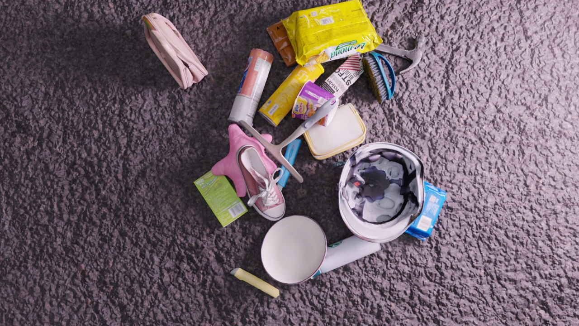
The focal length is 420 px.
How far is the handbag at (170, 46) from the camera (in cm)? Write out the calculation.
Edges: (145, 14), (196, 83)
Physical span across the view: about 22.7 cm
Span in the image = sqrt((196 - 145)^2 + (83 - 14)^2) = 86 px
Depth = focal length * physical span / span in the image = 420 * 22.7 / 86 = 110.9 cm
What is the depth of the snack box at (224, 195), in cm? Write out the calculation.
Edges: (205, 173), (236, 219)
Physical span across the view: about 15.7 cm
Span in the image = sqrt((236 - 205)^2 + (219 - 173)^2) = 55 px
Depth = focal length * physical span / span in the image = 420 * 15.7 / 55 = 119.9 cm
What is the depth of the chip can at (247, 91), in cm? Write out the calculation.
Edges: (261, 49), (237, 123)
Physical span across the view: about 21.9 cm
Span in the image = sqrt((261 - 237)^2 + (123 - 49)^2) = 78 px
Depth = focal length * physical span / span in the image = 420 * 21.9 / 78 = 117.9 cm
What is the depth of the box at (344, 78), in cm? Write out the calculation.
Edges: (361, 57), (329, 92)
Physical span across the view: about 13.4 cm
Span in the image = sqrt((361 - 329)^2 + (92 - 57)^2) = 47 px
Depth = focal length * physical span / span in the image = 420 * 13.4 / 47 = 119.7 cm
